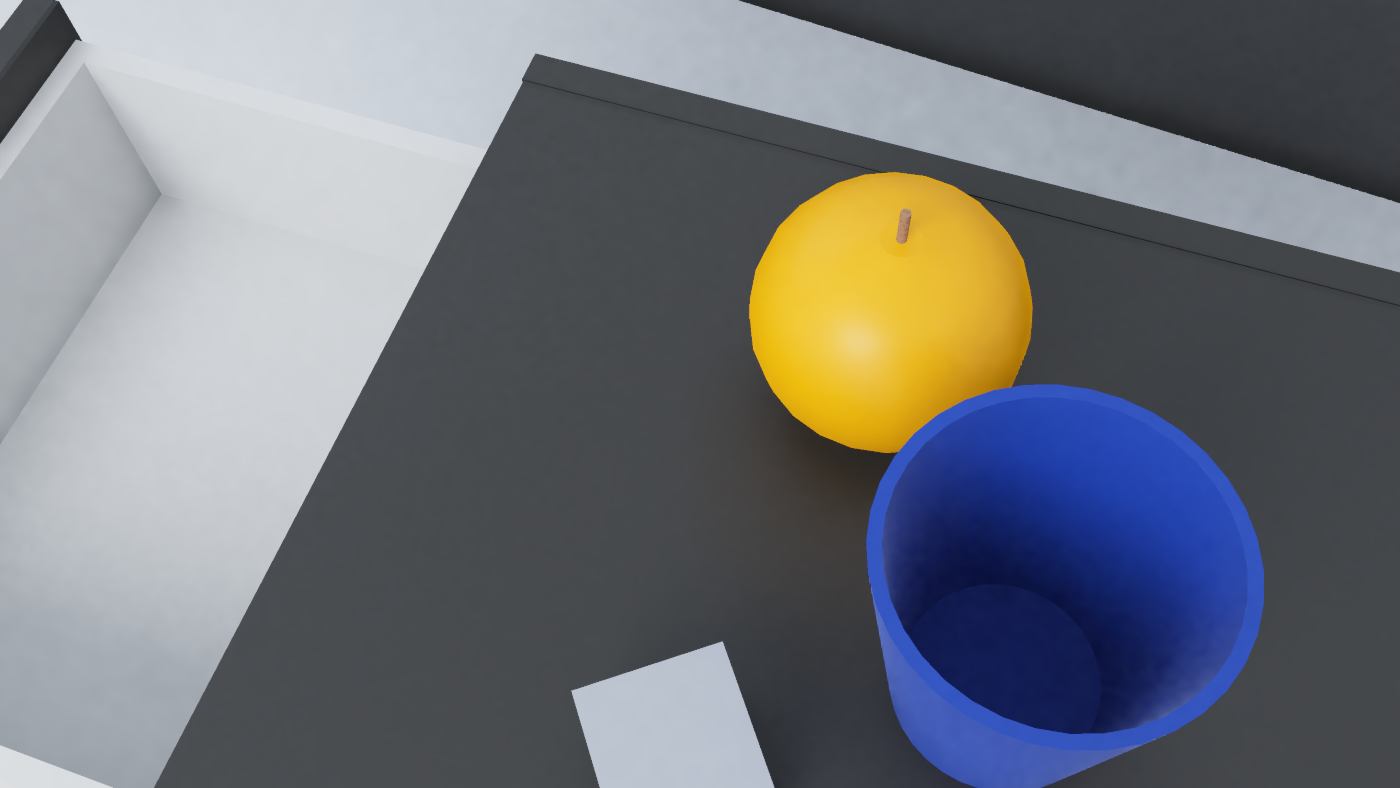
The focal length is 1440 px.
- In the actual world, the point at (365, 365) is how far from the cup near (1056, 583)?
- 10.6 inches.
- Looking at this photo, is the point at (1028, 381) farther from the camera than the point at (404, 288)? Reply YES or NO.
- NO.
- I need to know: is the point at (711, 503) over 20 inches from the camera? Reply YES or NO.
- NO.
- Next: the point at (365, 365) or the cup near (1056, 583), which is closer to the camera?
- The cup near (1056, 583).
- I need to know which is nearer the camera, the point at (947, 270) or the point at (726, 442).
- The point at (947, 270).
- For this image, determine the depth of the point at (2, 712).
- 17.8 inches.
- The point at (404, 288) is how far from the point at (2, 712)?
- 7.6 inches.
